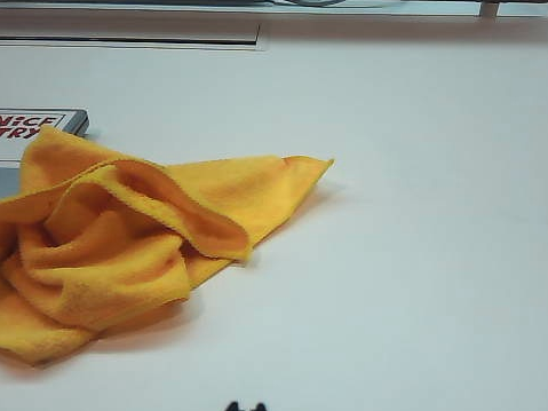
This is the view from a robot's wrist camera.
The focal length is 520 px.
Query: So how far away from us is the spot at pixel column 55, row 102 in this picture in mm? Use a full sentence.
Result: The spot at pixel column 55, row 102 sits 494 mm from the camera.
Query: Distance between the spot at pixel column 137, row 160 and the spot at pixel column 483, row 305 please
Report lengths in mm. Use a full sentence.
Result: A straight line from the spot at pixel column 137, row 160 to the spot at pixel column 483, row 305 would be 209 mm long.
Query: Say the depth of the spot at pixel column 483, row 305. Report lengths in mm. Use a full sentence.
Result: Relative to the camera, the spot at pixel column 483, row 305 sits at a depth of 279 mm.
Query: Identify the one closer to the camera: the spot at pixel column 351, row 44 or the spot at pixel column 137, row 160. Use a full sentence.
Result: Between the spot at pixel column 137, row 160 and the spot at pixel column 351, row 44, the nearer to the camera turns out to be the spot at pixel column 137, row 160.
